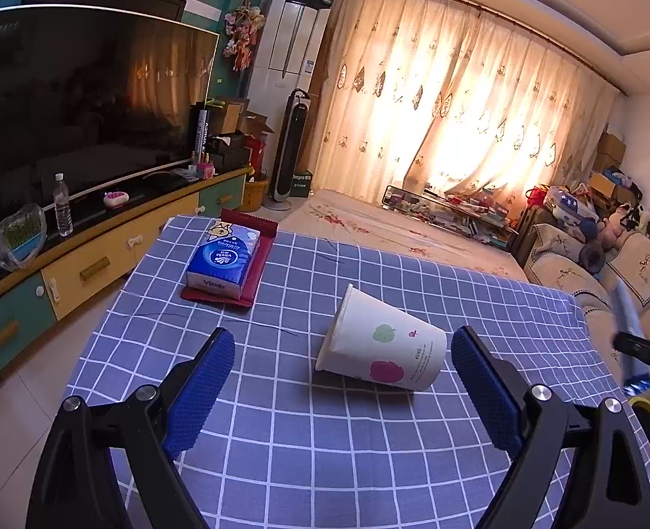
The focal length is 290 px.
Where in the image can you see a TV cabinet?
(79, 269)

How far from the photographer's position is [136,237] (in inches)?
44.37

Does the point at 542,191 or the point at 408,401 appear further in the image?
the point at 542,191

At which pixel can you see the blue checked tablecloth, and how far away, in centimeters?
(323, 456), 15.8 centimeters

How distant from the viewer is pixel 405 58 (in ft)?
6.863

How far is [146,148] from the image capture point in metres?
1.302

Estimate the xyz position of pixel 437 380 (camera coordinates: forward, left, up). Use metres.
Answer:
(0.232, -0.098, -0.103)

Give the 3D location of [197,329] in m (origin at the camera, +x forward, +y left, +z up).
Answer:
(0.221, 0.104, -0.053)

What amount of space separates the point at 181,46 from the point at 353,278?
1652 mm

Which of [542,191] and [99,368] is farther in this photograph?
[542,191]

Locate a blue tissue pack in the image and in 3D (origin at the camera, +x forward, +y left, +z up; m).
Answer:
(225,262), at (0.256, 0.090, 0.002)

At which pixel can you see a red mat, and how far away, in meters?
(256, 274), 0.287 meters

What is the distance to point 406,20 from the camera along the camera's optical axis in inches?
74.65

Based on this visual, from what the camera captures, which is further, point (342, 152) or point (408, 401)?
point (342, 152)

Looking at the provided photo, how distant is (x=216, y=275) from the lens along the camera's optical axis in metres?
0.244

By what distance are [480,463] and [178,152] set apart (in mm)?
1909

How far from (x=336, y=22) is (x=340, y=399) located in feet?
9.771

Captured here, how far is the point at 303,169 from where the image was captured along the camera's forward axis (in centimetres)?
260.1

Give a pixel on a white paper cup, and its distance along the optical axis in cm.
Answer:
[383, 350], 18.8 cm

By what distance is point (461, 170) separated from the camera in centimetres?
244.3

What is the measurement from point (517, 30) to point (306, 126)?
2.265 metres

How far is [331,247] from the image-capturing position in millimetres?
346
